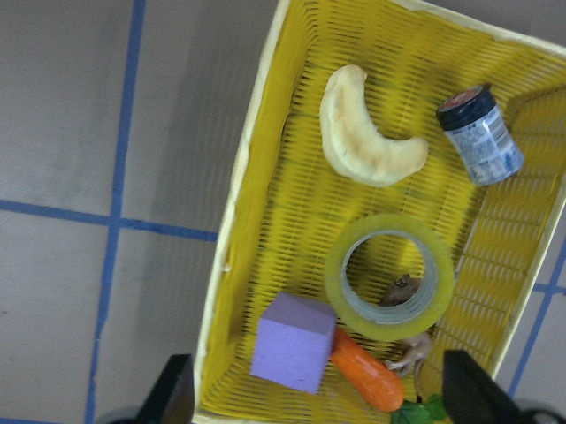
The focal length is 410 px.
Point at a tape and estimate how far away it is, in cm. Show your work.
Location: (409, 318)
Edges: (325, 277), (454, 277)
Span in the image = 454 - 325 = 129 px
Physical span ≈ 10.8 cm
Depth = focal length · physical span / span in the image = 410 · 10.8 / 129 = 34.3 cm
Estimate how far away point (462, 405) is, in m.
0.129
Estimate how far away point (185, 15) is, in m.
0.350
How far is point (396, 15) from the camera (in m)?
0.320
